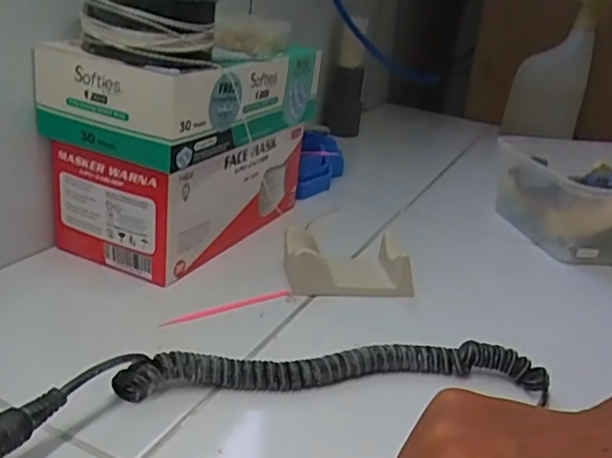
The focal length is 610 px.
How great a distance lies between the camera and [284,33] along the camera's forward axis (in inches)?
19.40

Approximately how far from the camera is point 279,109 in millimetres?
476

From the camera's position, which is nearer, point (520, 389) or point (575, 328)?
point (520, 389)

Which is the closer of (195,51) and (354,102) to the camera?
(195,51)

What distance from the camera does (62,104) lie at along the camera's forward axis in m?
0.390

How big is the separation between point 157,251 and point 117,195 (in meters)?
0.046

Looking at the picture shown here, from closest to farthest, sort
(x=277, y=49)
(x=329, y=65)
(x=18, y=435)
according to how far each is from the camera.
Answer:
(x=18, y=435) → (x=277, y=49) → (x=329, y=65)

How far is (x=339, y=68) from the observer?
0.804 metres

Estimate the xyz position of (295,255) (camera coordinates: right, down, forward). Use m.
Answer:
(-0.007, 0.018, 0.419)

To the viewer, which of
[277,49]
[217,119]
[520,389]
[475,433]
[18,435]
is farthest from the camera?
[277,49]

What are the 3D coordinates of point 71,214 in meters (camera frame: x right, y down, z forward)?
(-0.164, -0.010, 0.431)

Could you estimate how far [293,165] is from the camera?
55.6 cm

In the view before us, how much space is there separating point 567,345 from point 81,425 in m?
0.450

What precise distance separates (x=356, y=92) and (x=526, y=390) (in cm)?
57.0

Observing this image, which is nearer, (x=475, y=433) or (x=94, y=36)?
(x=475, y=433)

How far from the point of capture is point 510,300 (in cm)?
56.3

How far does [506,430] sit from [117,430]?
18.4cm

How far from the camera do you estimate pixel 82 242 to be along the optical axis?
0.441 m

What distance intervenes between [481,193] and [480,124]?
0.460m

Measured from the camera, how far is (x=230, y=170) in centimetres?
44.9

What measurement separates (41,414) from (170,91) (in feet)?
0.624

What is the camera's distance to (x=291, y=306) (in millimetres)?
425

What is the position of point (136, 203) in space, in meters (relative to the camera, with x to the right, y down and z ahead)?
(-0.111, -0.017, 0.401)
